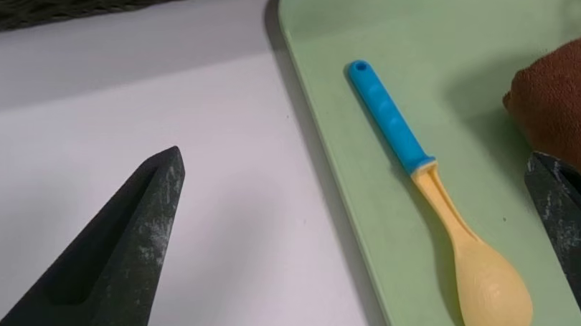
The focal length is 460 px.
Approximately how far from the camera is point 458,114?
277 mm

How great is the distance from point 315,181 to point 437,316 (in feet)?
0.32

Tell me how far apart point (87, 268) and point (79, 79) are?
214 mm

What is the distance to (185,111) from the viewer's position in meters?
0.27

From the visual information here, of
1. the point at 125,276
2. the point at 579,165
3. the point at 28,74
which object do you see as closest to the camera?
the point at 125,276

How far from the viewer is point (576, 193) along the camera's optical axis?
9.7 cm

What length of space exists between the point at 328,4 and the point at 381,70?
0.183 ft

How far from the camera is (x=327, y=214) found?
25.1cm

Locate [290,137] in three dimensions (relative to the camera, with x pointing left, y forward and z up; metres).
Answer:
(-0.001, 0.266, 0.015)

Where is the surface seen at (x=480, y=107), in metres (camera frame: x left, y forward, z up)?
(-0.117, 0.280, 0.034)

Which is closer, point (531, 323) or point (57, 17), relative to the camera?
point (531, 323)

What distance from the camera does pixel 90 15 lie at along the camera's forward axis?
28.2cm

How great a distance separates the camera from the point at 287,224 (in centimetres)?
24.8

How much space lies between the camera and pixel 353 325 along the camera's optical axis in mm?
232

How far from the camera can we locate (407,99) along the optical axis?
278 mm

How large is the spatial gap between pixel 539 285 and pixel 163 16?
26.8 cm

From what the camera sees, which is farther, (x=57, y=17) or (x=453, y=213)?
(x=57, y=17)

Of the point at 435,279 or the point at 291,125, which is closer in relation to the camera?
the point at 435,279

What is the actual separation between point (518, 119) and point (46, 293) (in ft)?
0.81

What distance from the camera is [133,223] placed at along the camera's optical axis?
0.297ft

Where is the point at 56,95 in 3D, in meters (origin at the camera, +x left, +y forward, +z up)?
(0.129, 0.264, 0.037)

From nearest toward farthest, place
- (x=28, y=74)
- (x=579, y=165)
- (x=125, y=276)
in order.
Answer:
(x=125, y=276), (x=579, y=165), (x=28, y=74)

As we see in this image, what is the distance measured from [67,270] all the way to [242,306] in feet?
0.53
